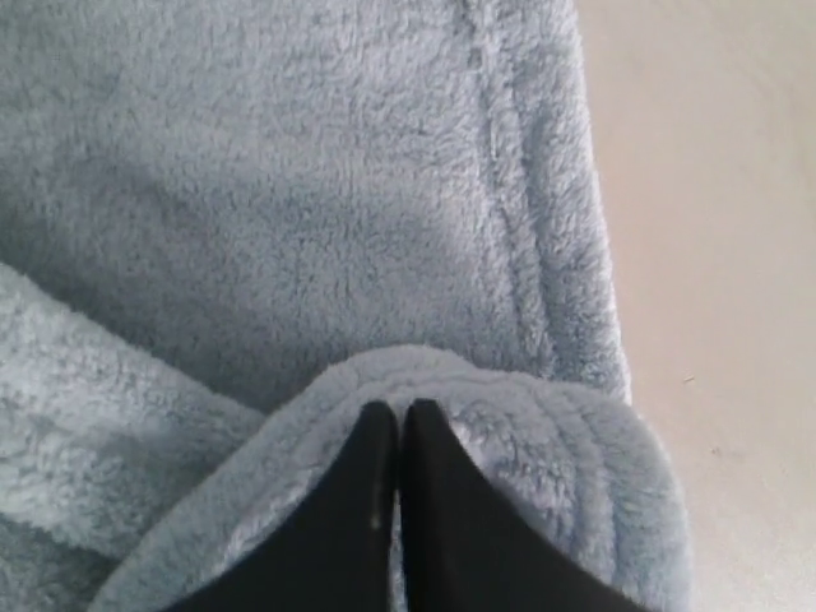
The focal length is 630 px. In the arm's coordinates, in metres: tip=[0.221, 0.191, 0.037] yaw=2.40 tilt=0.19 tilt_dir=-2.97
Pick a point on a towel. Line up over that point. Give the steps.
Towel: pixel (262, 196)
Going straight down, the gripper lands at: (383, 374)
Offset right in the image ≈ -0.029 m
Offset up in the image ≈ 0.044 m
Image right, in the arm's axes = (cos(yaw), sin(yaw)) = (cos(2.40), sin(2.40)) = (-0.737, 0.675)
Image up, in the arm's axes = (-sin(yaw), cos(yaw)) = (-0.675, -0.737)
Move = offset right * image right + offset up * image up = -0.029 * (-0.737, 0.675) + 0.044 * (-0.675, -0.737) = (-0.008, -0.052) m
Goal = tip + move = (0.221, 0.191) + (-0.008, -0.052) = (0.213, 0.139) m
Distance to move = sqrt((-0.008)^2 + (-0.052)^2) = 0.053 m
Lined up before moving (within 0.02 m)? 0.053 >= 0.02, so no
